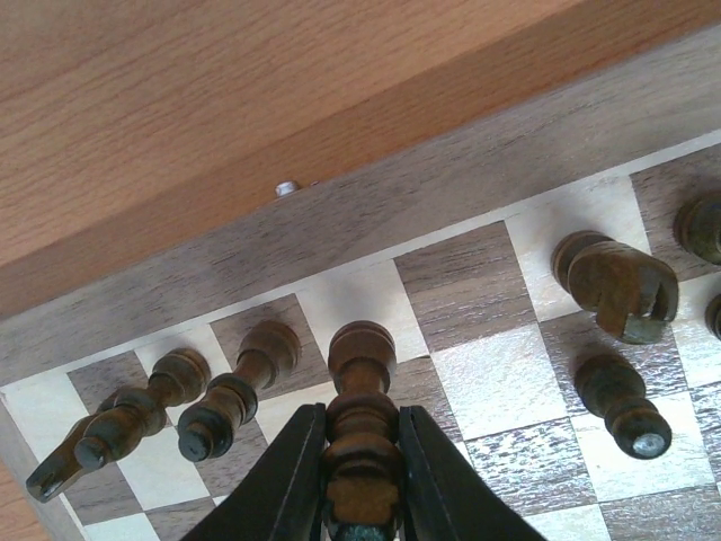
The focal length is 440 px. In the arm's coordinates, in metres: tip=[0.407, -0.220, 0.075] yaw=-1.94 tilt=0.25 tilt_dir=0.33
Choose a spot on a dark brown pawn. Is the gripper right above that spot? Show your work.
Dark brown pawn: pixel (610, 388)
Where the gripper would land: (363, 433)
Offset right in the picture ≈ 0.057 m
Offset up in the picture ≈ 0.003 m
Picture right, in the arm's axes = (cos(yaw), sin(yaw)) = (cos(-1.94), sin(-1.94)) = (-0.361, -0.933)
Picture up, in the arm's axes = (-sin(yaw), cos(yaw)) = (0.933, -0.361)
Move = offset right × picture right + offset up × picture up = 0.057 × (-0.361, -0.933) + 0.003 × (0.933, -0.361) = (-0.018, -0.054) m
New position = tip + move = (0.407, -0.220) + (-0.018, -0.054) = (0.389, -0.274) m
Distance to move = √((-0.018)² + (-0.054)²) = 0.057 m
Lined up (within 0.02 m)? 0.057 ≥ 0.02, so no
